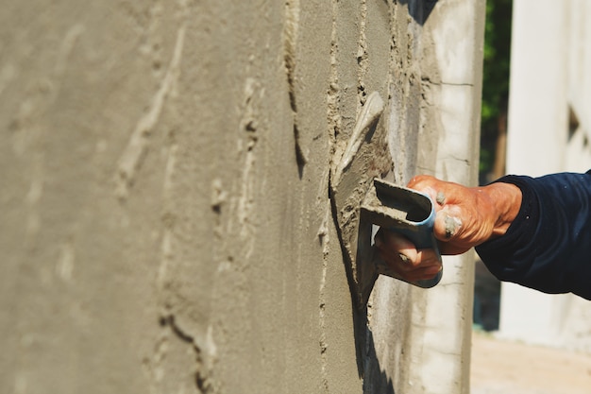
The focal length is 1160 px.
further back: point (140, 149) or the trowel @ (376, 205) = the trowel @ (376, 205)
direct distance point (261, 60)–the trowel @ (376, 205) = 31.5 centimetres
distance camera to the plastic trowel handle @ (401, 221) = 117.3 centimetres
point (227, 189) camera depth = 90.3 centimetres
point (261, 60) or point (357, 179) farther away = point (357, 179)
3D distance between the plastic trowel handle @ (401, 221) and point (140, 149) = 42.8 centimetres
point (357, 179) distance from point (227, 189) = 28.8 centimetres
